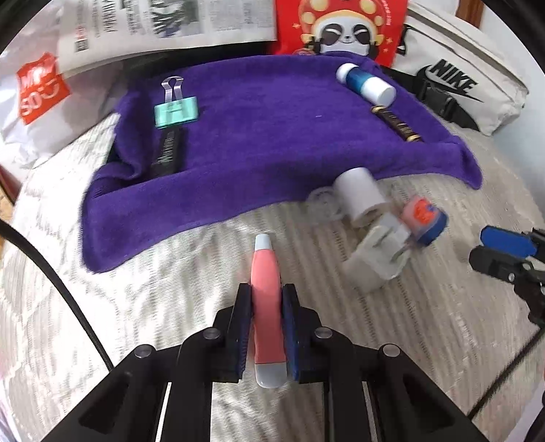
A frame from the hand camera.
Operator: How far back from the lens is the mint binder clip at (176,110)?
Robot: 19.5 cm
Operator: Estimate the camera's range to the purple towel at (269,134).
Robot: 19.1 cm
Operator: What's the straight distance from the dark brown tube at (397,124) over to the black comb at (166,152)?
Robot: 23.3 cm
